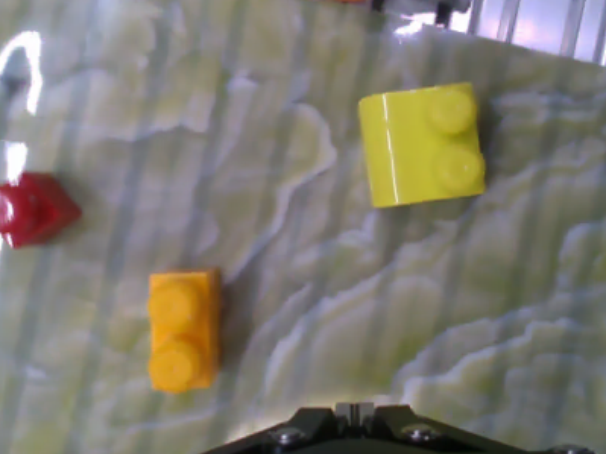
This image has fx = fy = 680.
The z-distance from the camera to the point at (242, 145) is 16.3 in.
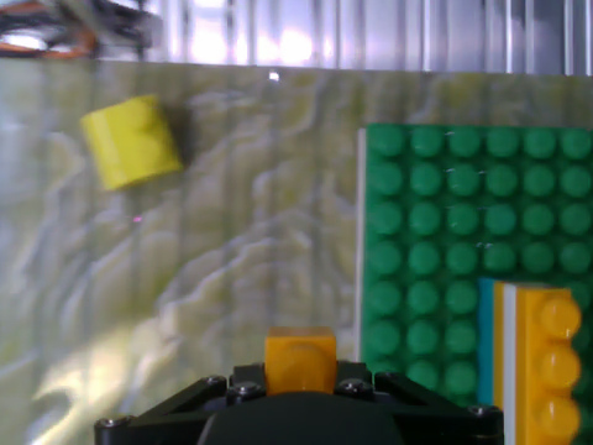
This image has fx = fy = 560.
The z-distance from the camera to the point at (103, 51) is 19.6 in.
